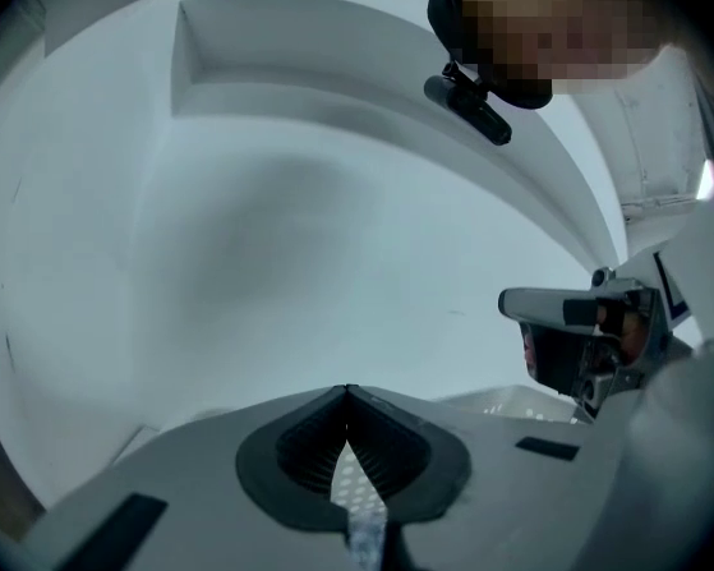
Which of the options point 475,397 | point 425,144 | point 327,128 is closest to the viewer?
point 327,128

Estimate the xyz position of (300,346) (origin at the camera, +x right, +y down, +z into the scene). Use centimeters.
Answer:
(-7.7, 8.5, 25.1)

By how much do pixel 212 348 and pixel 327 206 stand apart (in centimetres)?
25.4

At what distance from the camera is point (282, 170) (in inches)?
9.43

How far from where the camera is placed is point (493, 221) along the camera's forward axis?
0.37m

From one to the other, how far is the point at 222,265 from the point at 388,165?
0.29 metres

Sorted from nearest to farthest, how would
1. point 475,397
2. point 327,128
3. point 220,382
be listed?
point 220,382, point 327,128, point 475,397

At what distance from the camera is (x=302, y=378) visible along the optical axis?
9.93 inches

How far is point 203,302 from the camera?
208 millimetres

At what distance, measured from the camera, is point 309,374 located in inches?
10.07

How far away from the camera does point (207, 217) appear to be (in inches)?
8.18

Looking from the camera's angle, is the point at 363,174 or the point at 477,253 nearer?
the point at 363,174

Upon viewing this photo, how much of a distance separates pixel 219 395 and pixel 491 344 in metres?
0.53

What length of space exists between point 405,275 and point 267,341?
226 millimetres

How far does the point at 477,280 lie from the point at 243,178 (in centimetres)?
43.7

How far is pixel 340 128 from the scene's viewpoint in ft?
0.87

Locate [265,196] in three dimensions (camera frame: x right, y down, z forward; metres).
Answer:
(-0.123, -0.123, 0.233)

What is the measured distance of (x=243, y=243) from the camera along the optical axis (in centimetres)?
22.5

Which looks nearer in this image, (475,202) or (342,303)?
(342,303)

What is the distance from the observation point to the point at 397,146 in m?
0.30

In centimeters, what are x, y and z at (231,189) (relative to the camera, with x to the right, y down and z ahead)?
(-16.7, -13.3, 21.7)

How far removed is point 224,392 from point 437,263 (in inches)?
15.48

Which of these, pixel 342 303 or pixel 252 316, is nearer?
pixel 252 316
